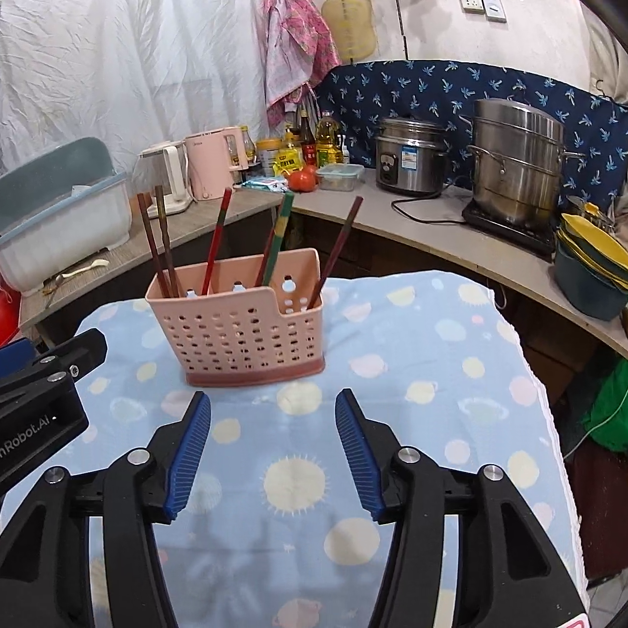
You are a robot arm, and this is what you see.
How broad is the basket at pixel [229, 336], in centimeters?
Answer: 18.0 centimeters wide.
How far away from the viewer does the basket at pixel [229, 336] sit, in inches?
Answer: Somewhere near 12.9 inches.
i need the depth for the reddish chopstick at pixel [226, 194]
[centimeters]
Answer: Roughly 29.2 centimeters.
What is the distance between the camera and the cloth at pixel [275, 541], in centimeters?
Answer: It's 22.9 centimeters away.
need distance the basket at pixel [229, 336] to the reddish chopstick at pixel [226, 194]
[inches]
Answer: Close to 6.1 inches.
